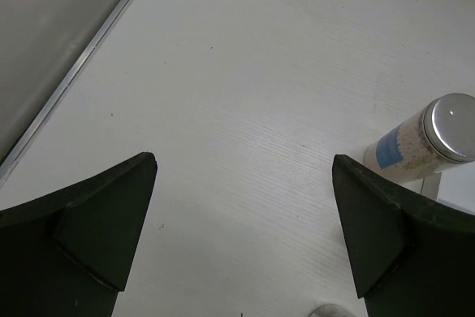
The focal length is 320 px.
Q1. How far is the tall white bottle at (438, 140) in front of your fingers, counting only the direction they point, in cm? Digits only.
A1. 7.2

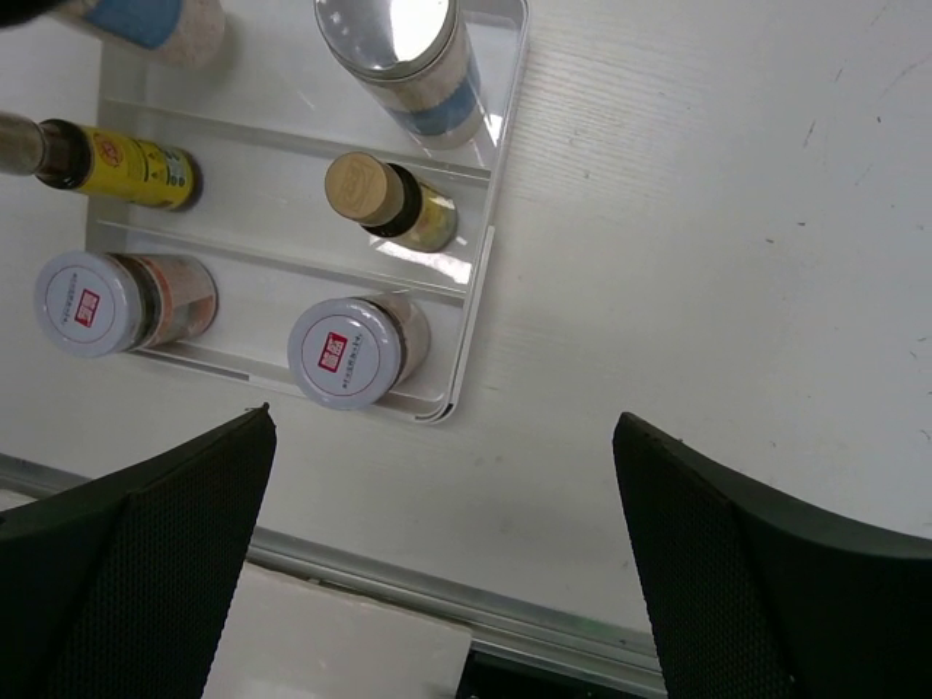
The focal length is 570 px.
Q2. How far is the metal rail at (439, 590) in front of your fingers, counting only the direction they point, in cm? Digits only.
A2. 5.8

